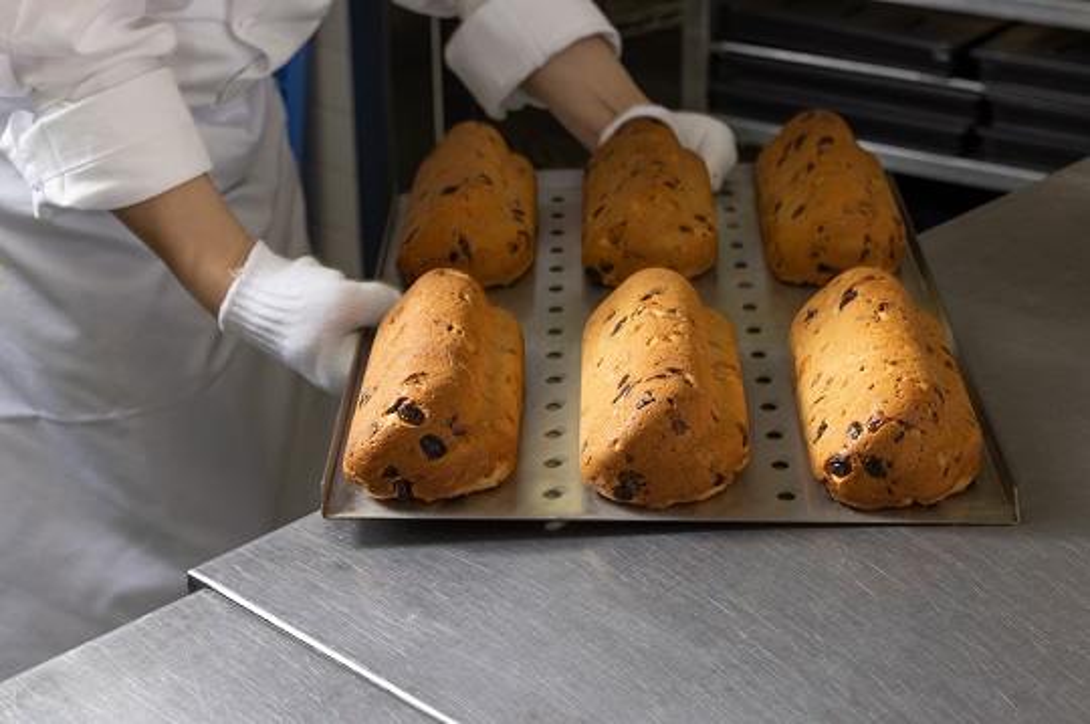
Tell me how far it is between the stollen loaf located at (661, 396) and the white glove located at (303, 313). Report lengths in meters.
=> I'd say 0.307 meters.
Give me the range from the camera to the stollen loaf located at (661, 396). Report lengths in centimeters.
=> Roughly 151.6 centimeters from the viewpoint.
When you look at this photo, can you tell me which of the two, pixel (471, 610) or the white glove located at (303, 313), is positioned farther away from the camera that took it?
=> The white glove located at (303, 313) is further away.
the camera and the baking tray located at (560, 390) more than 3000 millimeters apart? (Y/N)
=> N
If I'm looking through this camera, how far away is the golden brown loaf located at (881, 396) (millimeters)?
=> I'd say 1507 millimeters.
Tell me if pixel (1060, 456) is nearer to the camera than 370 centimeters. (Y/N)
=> Y
